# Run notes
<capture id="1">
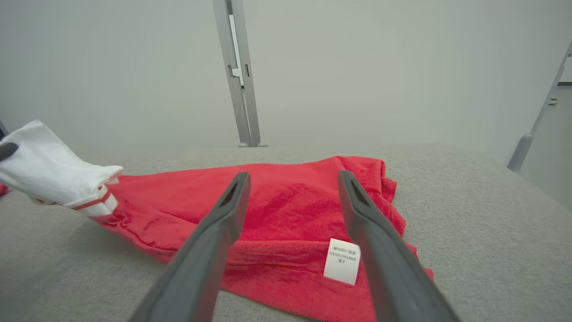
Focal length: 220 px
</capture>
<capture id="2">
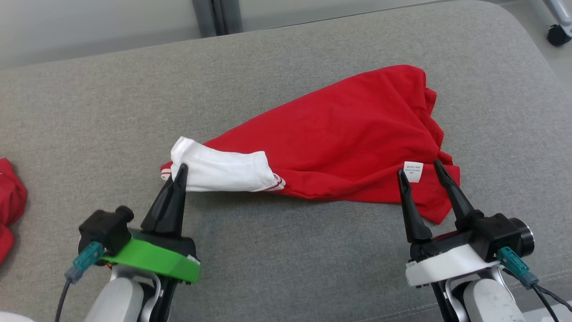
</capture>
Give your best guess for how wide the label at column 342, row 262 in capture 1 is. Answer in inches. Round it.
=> 1 inch
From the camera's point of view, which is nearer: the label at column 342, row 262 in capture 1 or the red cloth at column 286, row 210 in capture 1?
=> the label
